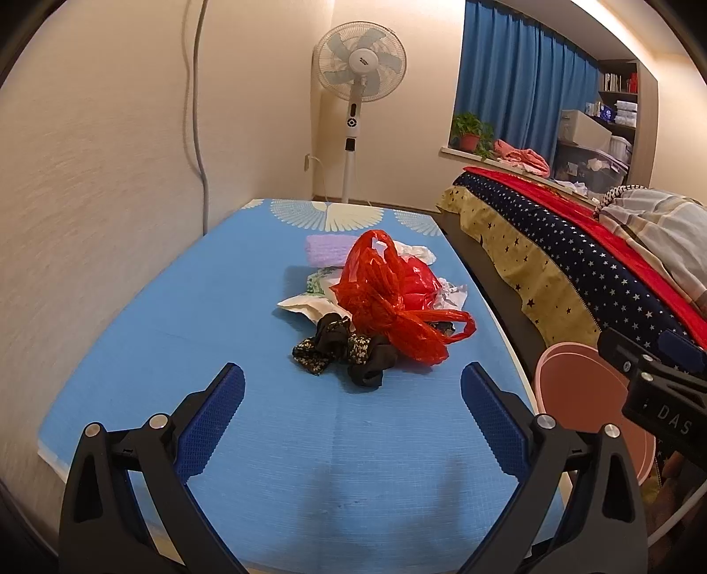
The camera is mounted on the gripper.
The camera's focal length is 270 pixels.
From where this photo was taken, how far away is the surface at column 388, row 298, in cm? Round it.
About 23cm.
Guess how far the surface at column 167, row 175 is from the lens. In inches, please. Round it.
About 12in.
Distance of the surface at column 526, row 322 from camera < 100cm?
Yes.
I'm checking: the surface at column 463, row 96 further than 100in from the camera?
No.
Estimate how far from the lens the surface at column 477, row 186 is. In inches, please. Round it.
About 36in.
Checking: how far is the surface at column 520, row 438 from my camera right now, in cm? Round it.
About 6cm.
